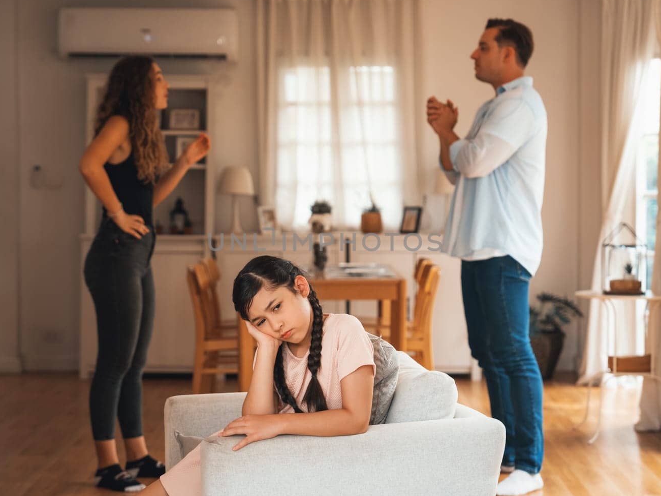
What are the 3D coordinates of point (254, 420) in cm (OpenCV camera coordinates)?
(-15, 34, 164)

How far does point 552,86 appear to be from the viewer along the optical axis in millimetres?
5757

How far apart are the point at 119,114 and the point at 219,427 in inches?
59.3

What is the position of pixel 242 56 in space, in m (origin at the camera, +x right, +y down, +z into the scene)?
(-0.62, -1.35, 5.83)

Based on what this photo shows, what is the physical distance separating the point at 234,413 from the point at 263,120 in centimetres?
395

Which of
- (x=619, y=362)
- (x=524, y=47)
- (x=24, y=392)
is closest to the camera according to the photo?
(x=524, y=47)

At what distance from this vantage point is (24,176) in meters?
5.82

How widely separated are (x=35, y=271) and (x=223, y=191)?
1.49 metres

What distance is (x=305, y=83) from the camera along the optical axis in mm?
5784

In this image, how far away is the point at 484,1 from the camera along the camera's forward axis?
19.0 ft

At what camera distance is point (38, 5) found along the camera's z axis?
19.1 ft

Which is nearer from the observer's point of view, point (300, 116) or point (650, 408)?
point (650, 408)

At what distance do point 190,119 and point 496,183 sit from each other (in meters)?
3.09

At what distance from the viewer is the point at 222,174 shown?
18.8ft

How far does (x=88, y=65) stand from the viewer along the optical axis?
580cm

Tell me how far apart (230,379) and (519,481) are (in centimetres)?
296

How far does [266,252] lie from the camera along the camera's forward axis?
5478mm

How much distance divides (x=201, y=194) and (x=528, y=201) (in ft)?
10.4

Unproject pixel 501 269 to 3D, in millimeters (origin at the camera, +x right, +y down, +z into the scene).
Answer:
(631, 80, 3093)

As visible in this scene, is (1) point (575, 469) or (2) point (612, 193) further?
(2) point (612, 193)

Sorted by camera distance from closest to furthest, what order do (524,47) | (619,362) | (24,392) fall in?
1. (524,47)
2. (619,362)
3. (24,392)

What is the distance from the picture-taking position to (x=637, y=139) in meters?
5.26
